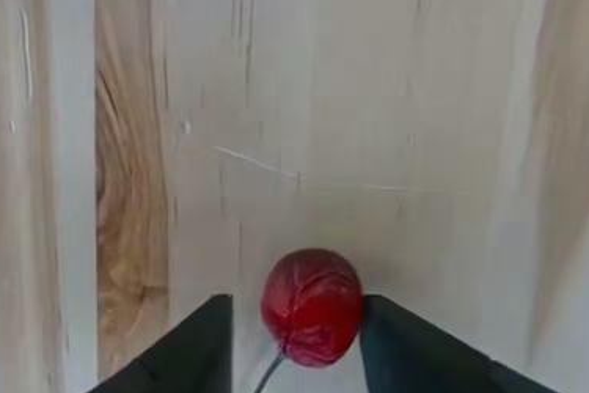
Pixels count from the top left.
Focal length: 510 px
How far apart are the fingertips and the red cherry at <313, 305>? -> roughly 10 mm
